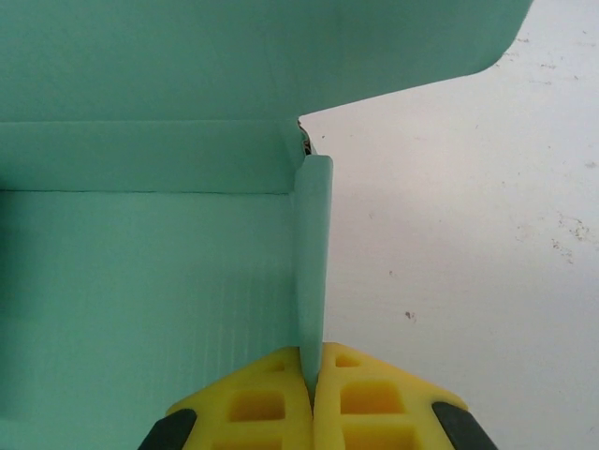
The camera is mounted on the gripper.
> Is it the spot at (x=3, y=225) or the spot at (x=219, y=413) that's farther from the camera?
The spot at (x=3, y=225)
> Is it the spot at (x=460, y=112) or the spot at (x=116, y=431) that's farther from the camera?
The spot at (x=460, y=112)
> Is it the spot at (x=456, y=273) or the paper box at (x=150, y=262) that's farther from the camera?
The spot at (x=456, y=273)
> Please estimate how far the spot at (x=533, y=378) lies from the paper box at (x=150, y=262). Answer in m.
0.161 m
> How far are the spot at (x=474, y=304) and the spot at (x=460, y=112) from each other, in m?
0.111 m
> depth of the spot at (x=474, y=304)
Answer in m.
0.165 m
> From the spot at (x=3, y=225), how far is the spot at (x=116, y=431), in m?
0.082 m
